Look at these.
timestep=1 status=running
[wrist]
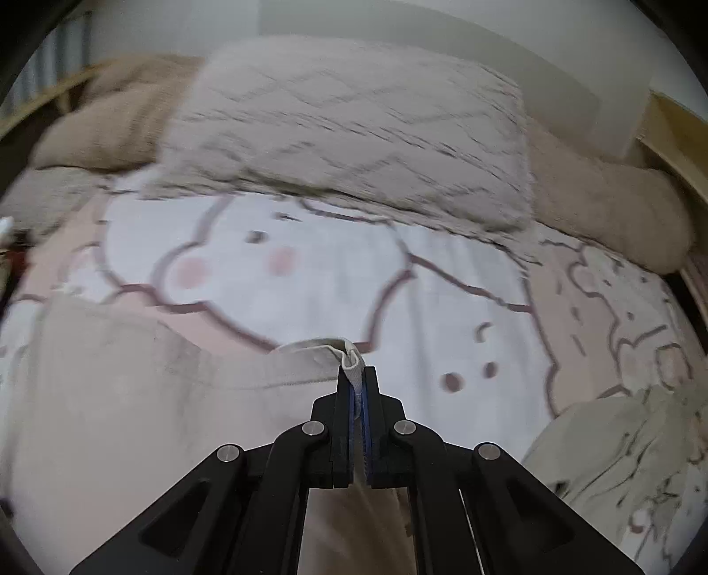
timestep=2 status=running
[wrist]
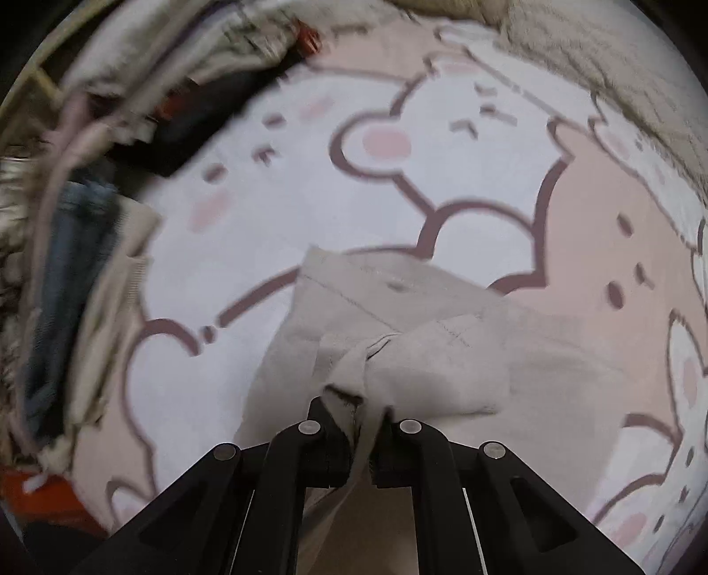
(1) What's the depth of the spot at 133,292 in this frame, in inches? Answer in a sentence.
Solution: The image puts the spot at 133,292 at a depth of 7.4 in.
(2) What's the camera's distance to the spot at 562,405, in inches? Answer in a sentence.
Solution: The image puts the spot at 562,405 at a depth of 4.9 in.
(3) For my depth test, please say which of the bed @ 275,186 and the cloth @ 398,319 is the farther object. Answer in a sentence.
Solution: Of the bed @ 275,186 and the cloth @ 398,319, the more remote from the camera is the bed.
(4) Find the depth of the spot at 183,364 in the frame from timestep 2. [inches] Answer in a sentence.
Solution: The distance from the camera to the spot at 183,364 in the frame from timestep 2 is 6.7 in.
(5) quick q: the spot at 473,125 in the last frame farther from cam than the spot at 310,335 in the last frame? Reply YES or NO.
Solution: YES
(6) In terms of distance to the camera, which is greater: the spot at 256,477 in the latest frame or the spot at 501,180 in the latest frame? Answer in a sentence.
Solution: Between the spot at 256,477 in the latest frame and the spot at 501,180 in the latest frame, the more distant from the lens is the spot at 501,180 in the latest frame.
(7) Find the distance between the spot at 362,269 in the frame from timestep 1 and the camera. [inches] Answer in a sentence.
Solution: The distance between the lens and the spot at 362,269 in the frame from timestep 1 is 11.7 in.
